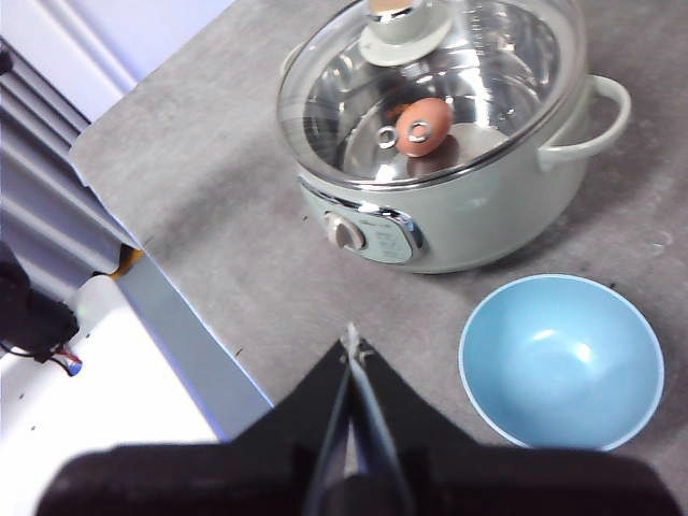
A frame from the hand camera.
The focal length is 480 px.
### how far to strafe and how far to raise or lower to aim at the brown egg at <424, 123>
Approximately 2.4 in to the right and 1.1 in up.

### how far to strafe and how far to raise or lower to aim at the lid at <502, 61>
Approximately 5.1 in to the right and 3.0 in up.

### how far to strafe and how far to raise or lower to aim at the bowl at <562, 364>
Approximately 6.0 in to the right and 5.0 in down.

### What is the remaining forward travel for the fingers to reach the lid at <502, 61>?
Still 13.3 in.

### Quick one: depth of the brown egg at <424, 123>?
16.2 in.

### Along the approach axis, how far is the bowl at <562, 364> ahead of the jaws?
About 7.2 in, forward only.

